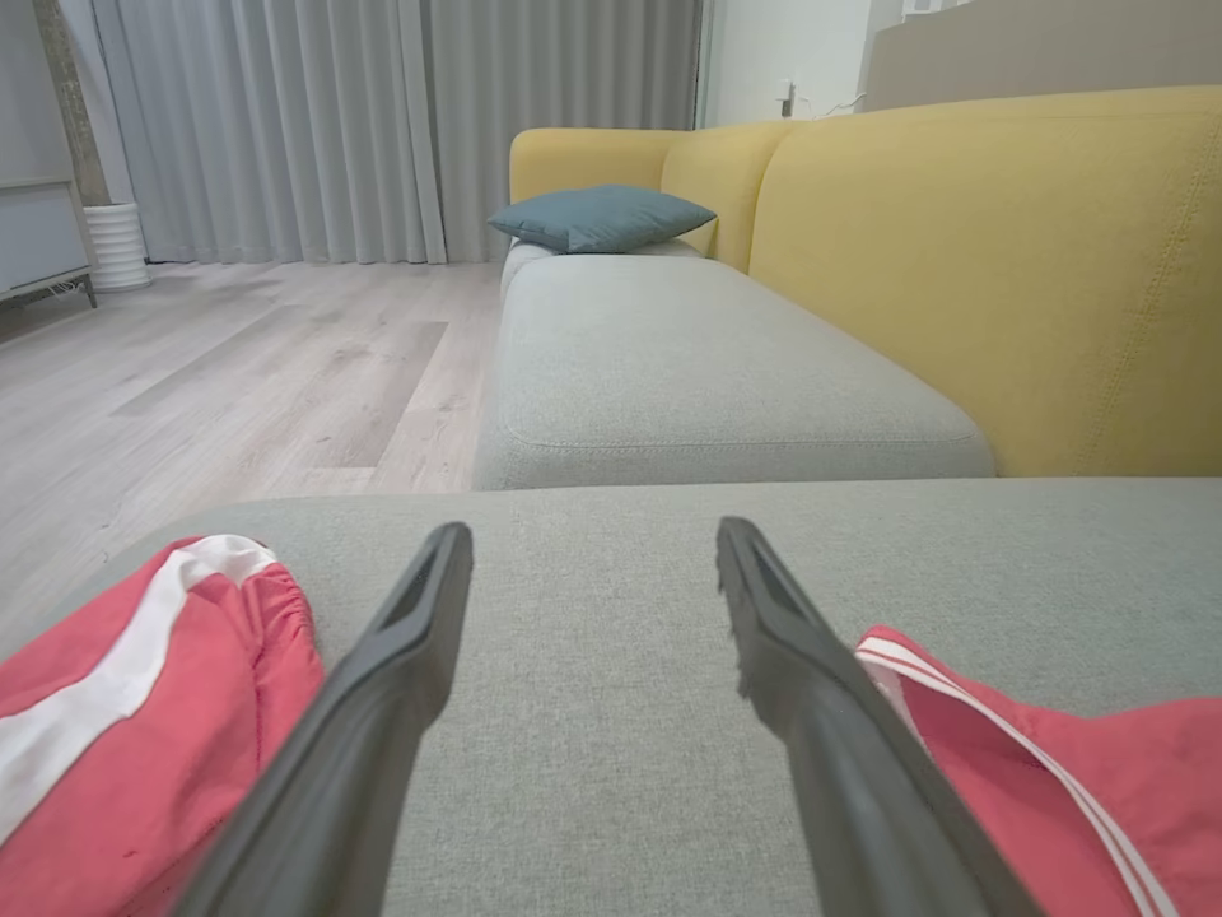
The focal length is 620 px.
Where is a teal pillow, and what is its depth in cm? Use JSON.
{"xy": [616, 218], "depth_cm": 162.0}
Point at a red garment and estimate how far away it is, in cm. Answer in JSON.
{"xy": [45, 806], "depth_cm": 17.9}
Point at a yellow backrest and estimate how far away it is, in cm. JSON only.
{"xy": [1114, 256], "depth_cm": 56.9}
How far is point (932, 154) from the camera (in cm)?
85.7
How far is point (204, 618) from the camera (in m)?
0.260
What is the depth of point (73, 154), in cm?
260.0
